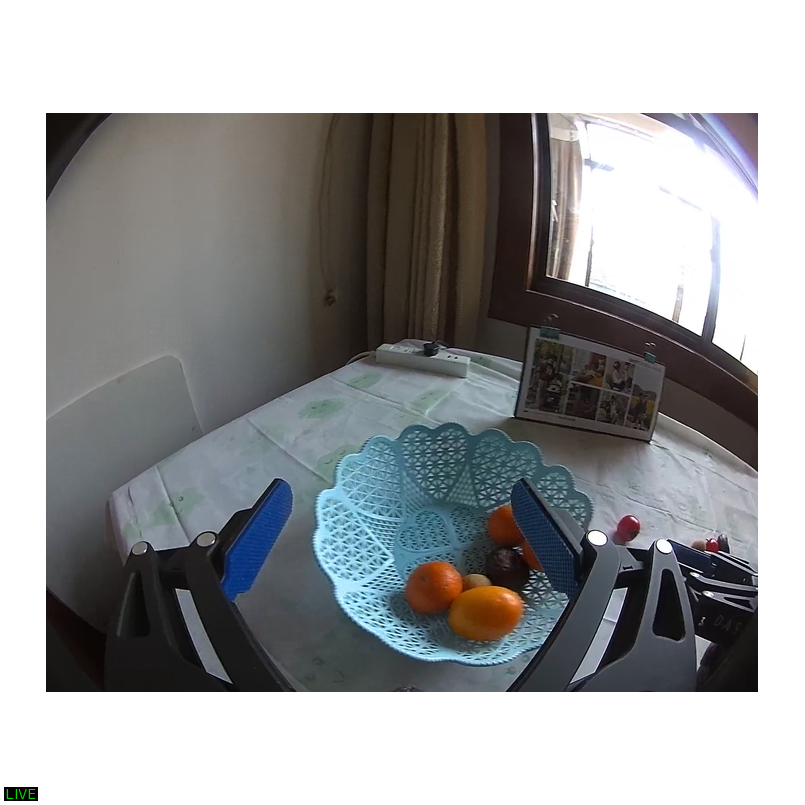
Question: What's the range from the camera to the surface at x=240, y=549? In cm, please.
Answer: The camera is 6.4cm from the surface at x=240, y=549.

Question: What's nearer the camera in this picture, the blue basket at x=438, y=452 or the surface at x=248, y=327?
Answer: The blue basket at x=438, y=452 is closer to the camera.

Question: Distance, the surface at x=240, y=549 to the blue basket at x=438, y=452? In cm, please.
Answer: They're about 21.9cm apart.

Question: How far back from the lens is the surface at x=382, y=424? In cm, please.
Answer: 36.3cm from the camera.

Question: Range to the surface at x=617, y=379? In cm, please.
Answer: Maybe 34.1cm.

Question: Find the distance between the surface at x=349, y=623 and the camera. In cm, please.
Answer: 14.3cm, roughly.

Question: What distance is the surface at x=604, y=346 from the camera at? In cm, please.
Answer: The camera is 33.8cm from the surface at x=604, y=346.

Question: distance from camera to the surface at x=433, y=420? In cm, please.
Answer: Depth: 37.7cm.

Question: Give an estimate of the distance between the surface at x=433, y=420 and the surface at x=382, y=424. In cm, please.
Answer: 7.2cm or so.

